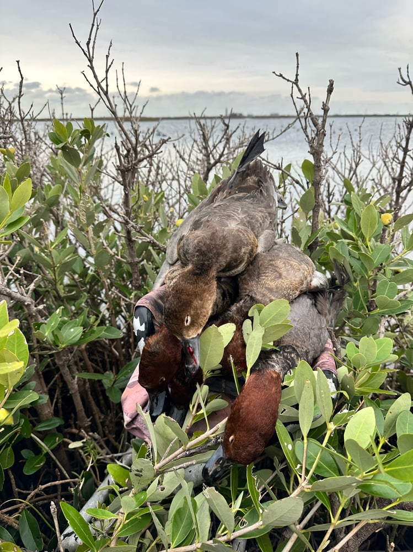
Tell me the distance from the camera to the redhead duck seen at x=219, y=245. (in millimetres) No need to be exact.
755
